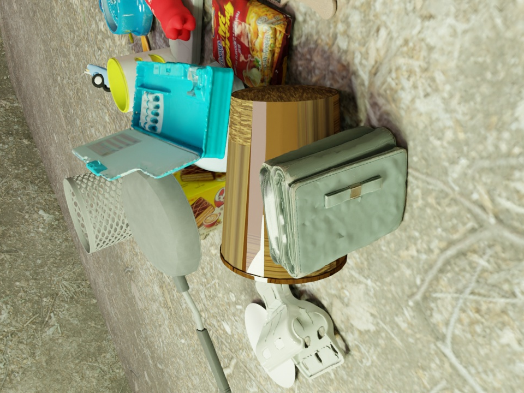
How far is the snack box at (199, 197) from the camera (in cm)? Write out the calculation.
Opposite edges: (189, 166), (215, 228)
Actual size ≈ 9.7 cm
Size in pixels = √((215 − 189)² + (228 − 166)²) = 67 px
Focal length ≈ 500 px
Depth = focal length × actual size ÷ size in pixels = 500 × 9.7 ÷ 67 = 72.4 cm
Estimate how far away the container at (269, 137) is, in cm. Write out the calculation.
Opposite edges: (283, 85), (283, 283)
Actual size ≈ 19.7 cm
Size in pixels = 283 − 85 = 198 px
Depth = focal length × actual size ÷ size in pixels = 500 × 19.7 ÷ 198 = 49.7 cm
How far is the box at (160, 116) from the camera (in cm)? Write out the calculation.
Opposite edges: (73, 150), (226, 149)
Actual size ≈ 17.8 cm
Size in pixels = √((226 − 73)² + (150 − 149)²) = 153 px
Depth = focal length × actual size ÷ size in pixels = 500 × 17.8 ÷ 153 = 58.2 cm
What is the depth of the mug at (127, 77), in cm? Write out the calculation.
Opposite edges: (169, 48), (116, 106)
Actual size ≈ 12.1 cm
Size in pixels = √((169 − 116)² + (106 − 48)²) = 79 px
Depth = focal length × actual size ÷ size in pixels = 500 × 12.1 ÷ 79 = 76.6 cm
